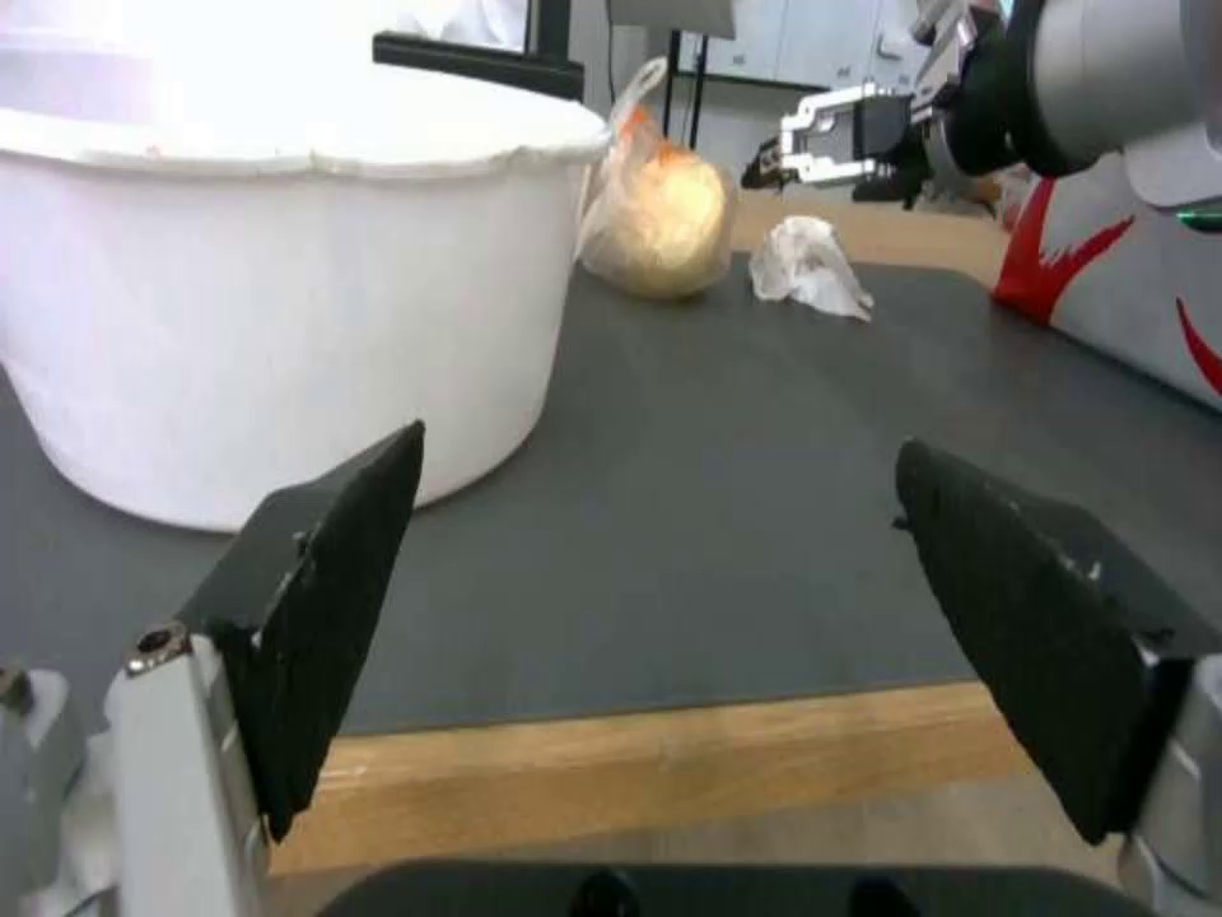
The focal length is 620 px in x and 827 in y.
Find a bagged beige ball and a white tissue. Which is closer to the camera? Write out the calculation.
Bagged beige ball: at (660, 205), depth ≈ 39.3 cm
White tissue: at (800, 263), depth ≈ 45.3 cm
Depths: 39.3 < 45.3
Closer to the camera: bagged beige ball
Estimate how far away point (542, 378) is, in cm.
24.3
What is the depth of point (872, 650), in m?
0.190
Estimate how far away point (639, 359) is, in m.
0.330
